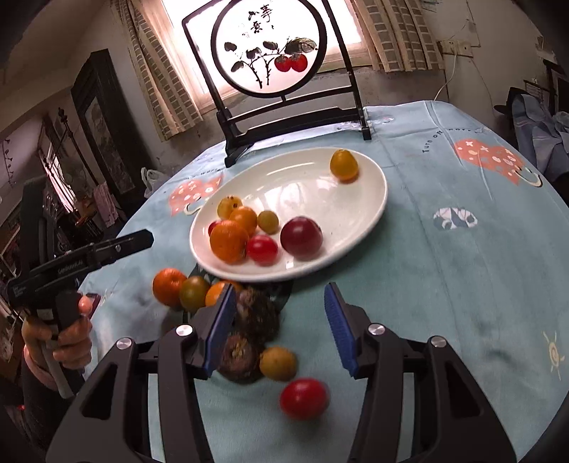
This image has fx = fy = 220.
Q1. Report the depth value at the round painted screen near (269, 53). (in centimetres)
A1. 37.8 centimetres.

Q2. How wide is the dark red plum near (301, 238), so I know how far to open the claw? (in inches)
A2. 1.6 inches.

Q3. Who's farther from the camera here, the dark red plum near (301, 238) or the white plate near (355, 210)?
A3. The white plate.

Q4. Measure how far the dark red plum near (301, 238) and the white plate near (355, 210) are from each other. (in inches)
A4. 3.4 inches.

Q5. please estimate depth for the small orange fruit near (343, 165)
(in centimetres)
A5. 27.0 centimetres.

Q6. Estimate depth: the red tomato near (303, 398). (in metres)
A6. 0.103 metres.

